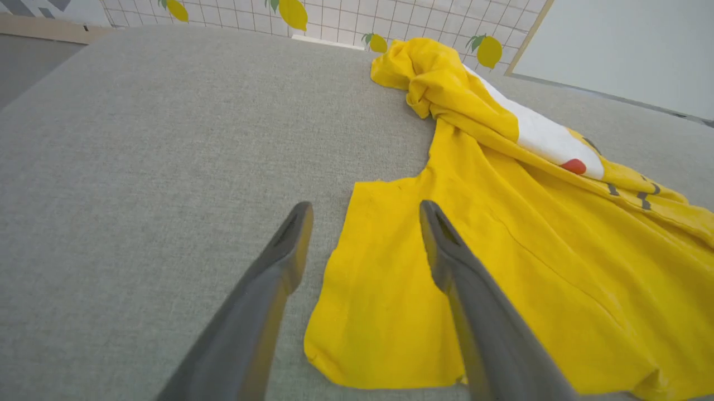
Which of these two is further from the camera: the garment at pixel (387, 253), point (230, 70)?
A. the garment at pixel (387, 253) B. point (230, 70)
B. point (230, 70)
The garment at pixel (387, 253) and point (271, 327): distance?
A. 0.205 m B. 0.107 m
B. 0.107 m
Looking at this photo, what's the depth of point (166, 67)?
A. 0.522 m B. 0.142 m C. 0.272 m
C. 0.272 m
What's the length of the vector from point (230, 70) to point (154, 82)?
A. 0.123 m B. 0.070 m C. 0.023 m D. 0.040 m
B. 0.070 m
Please compare point (188, 377) and point (560, 136) and say which is nearer to the camera.
A. point (188, 377) B. point (560, 136)
A. point (188, 377)
How far away from the viewer does point (271, 327) sit?
A. 0.248 m B. 0.068 m C. 0.130 m D. 0.473 m
B. 0.068 m
